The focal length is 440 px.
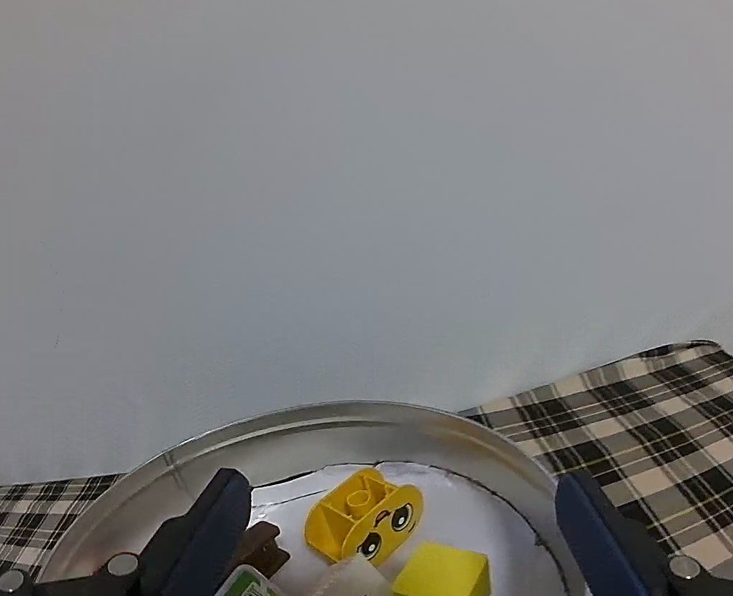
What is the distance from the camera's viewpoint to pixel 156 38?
263 mm

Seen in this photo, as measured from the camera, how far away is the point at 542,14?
0.892 ft

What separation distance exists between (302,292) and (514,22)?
0.263 m

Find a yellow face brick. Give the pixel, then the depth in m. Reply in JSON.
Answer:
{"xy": [365, 516], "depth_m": 0.194}

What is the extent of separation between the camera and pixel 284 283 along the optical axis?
1.064 ft

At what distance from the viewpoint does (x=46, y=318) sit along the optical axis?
32.4cm

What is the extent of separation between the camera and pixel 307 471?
0.262 metres

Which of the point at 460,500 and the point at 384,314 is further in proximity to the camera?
the point at 384,314

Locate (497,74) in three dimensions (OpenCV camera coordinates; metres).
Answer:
(0.092, -0.167, 0.286)

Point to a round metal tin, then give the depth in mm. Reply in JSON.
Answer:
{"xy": [125, 506], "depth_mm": 219}

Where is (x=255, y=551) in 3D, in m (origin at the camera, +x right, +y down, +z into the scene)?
(-0.058, 0.125, 0.191)

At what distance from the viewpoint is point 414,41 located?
0.910 feet

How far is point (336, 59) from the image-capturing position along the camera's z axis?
0.916 ft

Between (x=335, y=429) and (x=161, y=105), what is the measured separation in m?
0.262

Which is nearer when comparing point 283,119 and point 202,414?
point 283,119

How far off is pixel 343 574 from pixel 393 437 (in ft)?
0.377

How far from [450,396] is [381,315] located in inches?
3.65

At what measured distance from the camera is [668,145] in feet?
0.998

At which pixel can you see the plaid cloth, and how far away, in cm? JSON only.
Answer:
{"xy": [719, 470], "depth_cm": 20.2}

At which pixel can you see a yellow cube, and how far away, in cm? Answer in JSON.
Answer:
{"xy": [443, 584], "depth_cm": 13.3}
